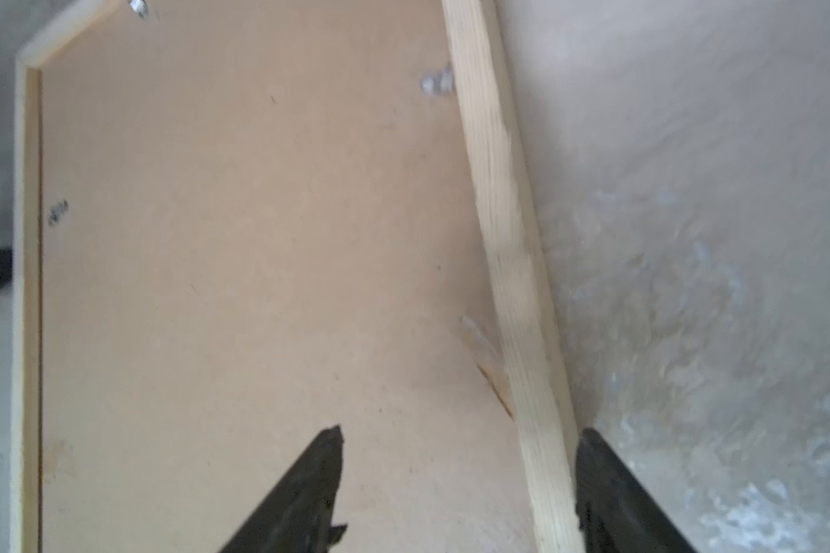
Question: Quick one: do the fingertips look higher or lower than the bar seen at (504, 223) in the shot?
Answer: Lower

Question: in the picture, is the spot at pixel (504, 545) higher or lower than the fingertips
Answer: Lower

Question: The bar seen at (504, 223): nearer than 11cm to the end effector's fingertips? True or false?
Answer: True

